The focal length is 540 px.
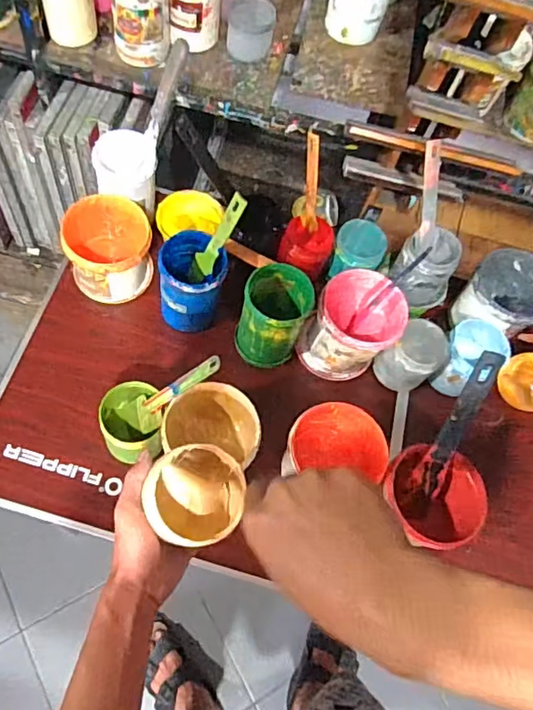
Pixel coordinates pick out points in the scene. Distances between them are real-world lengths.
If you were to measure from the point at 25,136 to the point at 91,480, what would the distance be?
0.821m

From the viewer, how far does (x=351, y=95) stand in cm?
106.5

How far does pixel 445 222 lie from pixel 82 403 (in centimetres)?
147.0

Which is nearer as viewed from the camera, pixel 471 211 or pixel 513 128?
pixel 513 128

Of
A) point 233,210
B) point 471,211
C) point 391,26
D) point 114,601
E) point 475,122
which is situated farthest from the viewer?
point 471,211

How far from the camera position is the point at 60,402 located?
79.2 cm

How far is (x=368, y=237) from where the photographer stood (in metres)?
0.912

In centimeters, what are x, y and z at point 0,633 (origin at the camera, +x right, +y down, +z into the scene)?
(-63.4, 66.3, 125.5)

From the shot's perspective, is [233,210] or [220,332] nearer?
[233,210]

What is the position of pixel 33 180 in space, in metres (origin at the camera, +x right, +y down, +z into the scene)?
(-0.588, -0.440, 1.321)

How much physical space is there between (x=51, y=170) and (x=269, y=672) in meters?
1.257

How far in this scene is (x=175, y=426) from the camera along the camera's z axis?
2.522 ft

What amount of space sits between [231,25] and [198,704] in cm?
142.0

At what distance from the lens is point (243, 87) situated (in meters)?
1.027

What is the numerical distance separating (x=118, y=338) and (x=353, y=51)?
778 mm

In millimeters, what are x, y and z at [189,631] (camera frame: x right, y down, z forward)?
(-192, 679, 1327)

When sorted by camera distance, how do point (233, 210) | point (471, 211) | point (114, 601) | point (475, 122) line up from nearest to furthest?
point (114, 601)
point (233, 210)
point (475, 122)
point (471, 211)

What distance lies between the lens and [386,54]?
115.5 centimetres

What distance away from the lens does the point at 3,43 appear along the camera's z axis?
38.91 inches

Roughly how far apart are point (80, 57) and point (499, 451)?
1.036m

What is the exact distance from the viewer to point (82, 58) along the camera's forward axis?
1002 mm

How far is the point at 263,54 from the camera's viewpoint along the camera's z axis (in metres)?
1.069

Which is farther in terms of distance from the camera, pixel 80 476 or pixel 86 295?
pixel 86 295
